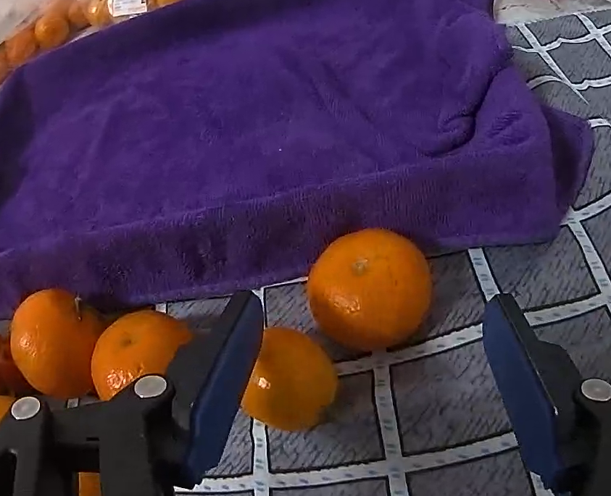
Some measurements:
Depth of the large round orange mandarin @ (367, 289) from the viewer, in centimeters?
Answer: 13.2
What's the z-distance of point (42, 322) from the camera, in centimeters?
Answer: 14.2
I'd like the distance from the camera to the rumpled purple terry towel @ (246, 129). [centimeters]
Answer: 22.0
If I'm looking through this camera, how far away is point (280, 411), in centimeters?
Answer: 12.5
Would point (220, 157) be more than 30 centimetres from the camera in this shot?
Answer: no
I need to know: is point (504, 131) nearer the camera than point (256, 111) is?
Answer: yes
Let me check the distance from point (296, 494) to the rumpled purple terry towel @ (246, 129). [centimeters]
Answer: 16.9
